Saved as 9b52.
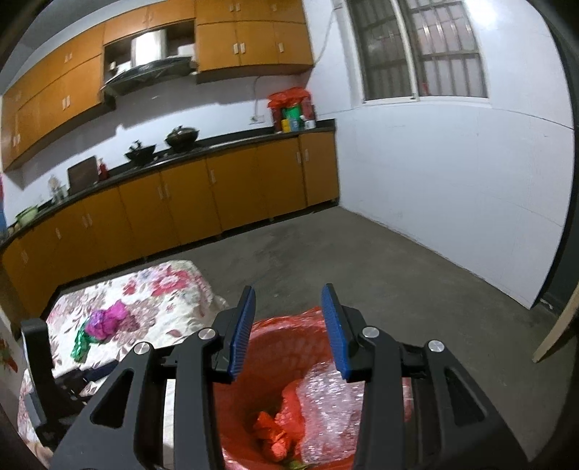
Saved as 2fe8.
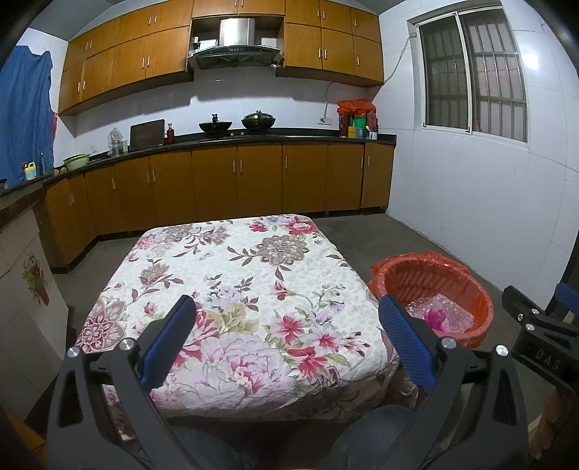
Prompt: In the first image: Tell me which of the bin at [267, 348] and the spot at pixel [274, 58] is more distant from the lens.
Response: The spot at pixel [274, 58].

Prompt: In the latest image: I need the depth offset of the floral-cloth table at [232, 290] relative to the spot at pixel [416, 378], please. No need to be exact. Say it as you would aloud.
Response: Thirty-four centimetres.

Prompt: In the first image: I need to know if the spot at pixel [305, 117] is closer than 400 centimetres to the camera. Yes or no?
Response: Yes.

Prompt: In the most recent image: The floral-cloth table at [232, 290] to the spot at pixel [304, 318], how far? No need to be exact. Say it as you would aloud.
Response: Fifteen centimetres.

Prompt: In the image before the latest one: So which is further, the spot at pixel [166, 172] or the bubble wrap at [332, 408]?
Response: The spot at pixel [166, 172].

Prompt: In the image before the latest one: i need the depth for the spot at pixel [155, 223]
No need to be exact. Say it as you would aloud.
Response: One hundred fifty-seven centimetres.

